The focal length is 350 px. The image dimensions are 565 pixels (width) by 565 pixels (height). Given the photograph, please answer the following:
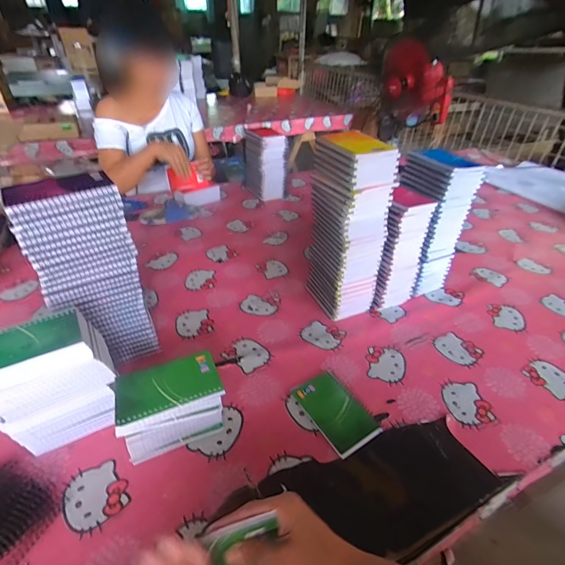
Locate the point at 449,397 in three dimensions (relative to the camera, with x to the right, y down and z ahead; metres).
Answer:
(0.287, 0.198, 0.605)

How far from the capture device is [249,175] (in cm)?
126.4

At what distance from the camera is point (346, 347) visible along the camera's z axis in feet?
2.245

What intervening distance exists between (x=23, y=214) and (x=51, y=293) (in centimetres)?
12.2

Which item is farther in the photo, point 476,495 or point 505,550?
point 505,550

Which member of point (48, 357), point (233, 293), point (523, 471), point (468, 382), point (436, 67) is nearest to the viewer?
point (48, 357)

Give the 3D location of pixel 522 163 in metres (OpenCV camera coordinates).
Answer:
(1.136, -0.566, 1.670)

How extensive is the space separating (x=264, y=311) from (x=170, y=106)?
1.009m

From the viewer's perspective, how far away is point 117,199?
0.498m

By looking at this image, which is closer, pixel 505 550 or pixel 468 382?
pixel 468 382

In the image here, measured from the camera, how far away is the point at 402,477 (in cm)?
49.6

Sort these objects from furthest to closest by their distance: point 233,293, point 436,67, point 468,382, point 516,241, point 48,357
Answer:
1. point 436,67
2. point 516,241
3. point 233,293
4. point 468,382
5. point 48,357

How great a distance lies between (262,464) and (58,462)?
289mm

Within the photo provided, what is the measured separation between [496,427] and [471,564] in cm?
99.4

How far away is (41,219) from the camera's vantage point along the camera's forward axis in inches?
18.16

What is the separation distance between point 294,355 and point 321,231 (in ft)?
0.814

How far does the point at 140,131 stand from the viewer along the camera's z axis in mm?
1235

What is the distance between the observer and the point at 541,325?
769 mm

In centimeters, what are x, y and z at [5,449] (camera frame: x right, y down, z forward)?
(-40.3, 24.3, 51.2)

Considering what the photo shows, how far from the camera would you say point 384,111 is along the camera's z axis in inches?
94.69

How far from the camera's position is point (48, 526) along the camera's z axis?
17.08 inches

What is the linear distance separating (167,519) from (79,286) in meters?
0.347
